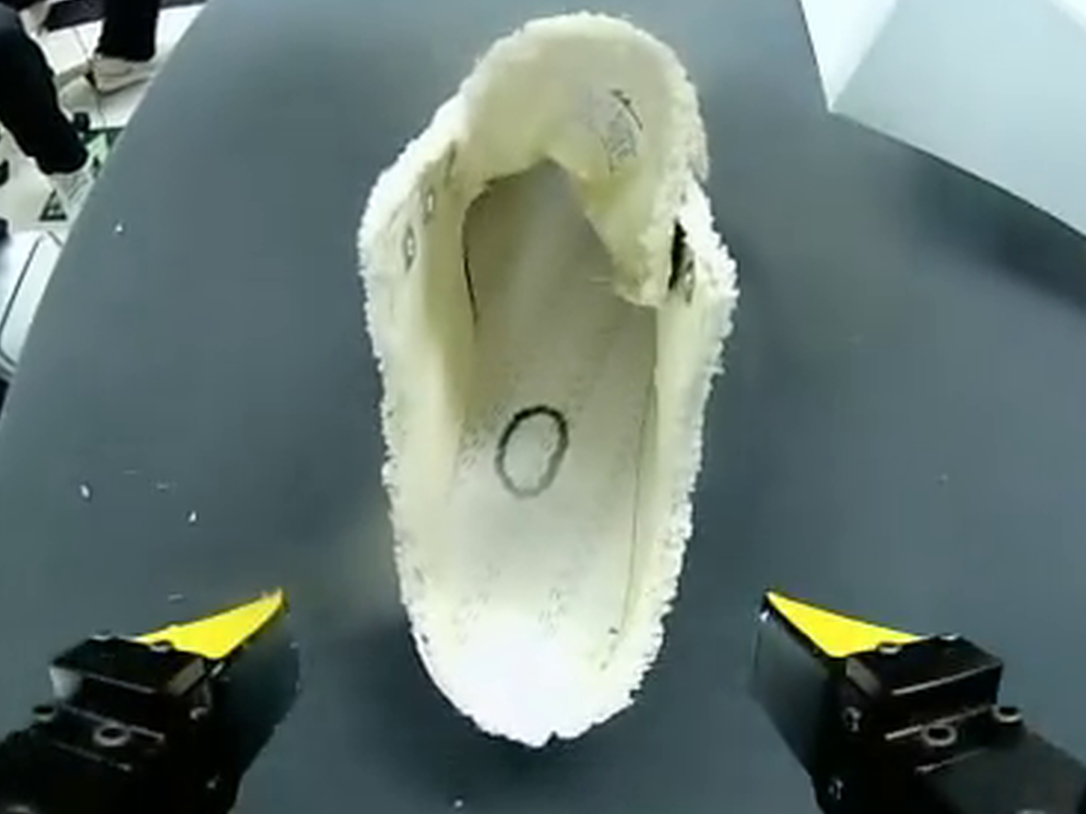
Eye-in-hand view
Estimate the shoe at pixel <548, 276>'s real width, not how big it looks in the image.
roughly 78 mm
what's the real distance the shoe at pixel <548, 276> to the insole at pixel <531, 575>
roughly 111 mm
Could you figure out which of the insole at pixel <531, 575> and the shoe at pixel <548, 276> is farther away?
the shoe
